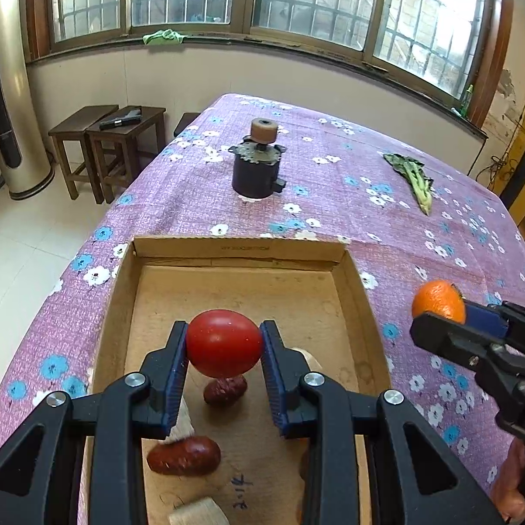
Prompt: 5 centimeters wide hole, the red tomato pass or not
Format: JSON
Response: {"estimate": true}

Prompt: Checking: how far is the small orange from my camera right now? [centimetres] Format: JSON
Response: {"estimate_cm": 12.4}

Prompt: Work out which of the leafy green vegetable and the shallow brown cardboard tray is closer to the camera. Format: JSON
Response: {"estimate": "shallow brown cardboard tray"}

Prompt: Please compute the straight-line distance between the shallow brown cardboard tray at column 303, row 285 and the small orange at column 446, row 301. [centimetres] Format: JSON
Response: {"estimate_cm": 12.5}

